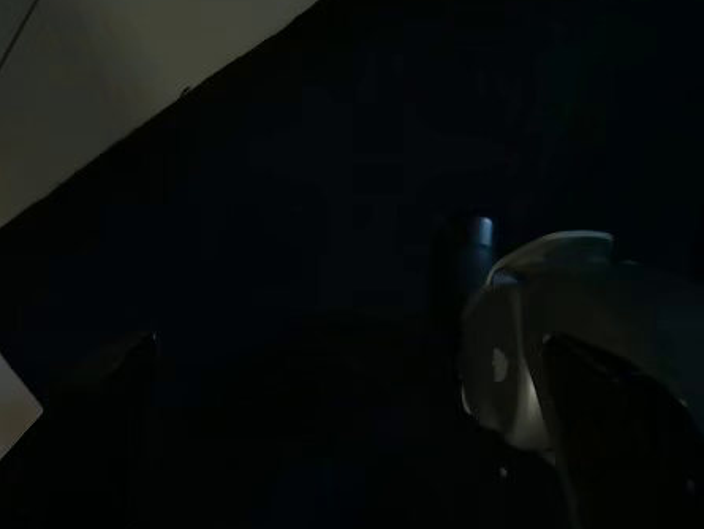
> I'm trying to figure out if the surface at (x=549, y=347) or the surface at (x=309, y=135) is closer to the camera. Which?
The surface at (x=549, y=347) is closest.
> I'm wondering how far the black mat at (x=318, y=138) is from the surface at (x=397, y=53). (Unit: meters) Round it.
It comes to 0.11 meters.
> Tell me the distance from the camera to the surface at (x=397, y=53). (Unit: meters) Round it.
Approximately 0.61 meters.
> what is distance of the black mat at (x=318, y=138) to the camera
(Unit: meters) Round it.
Its depth is about 0.64 meters.
> Work out how far the surface at (x=45, y=54) is from the surface at (x=309, y=135). (Unit: meters) Round it.
Roughly 0.31 meters in a straight line.
> I'd like the distance from the camera to the surface at (x=45, y=54). (Unit: meters) Round it.
Its depth is about 0.67 meters.
